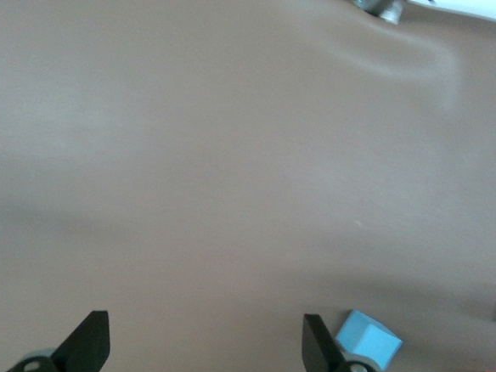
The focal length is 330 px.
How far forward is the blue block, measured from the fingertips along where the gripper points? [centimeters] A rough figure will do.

approximately 33 centimetres

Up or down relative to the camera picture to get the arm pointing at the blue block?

down

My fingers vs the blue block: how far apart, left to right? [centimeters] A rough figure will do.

right 23 centimetres

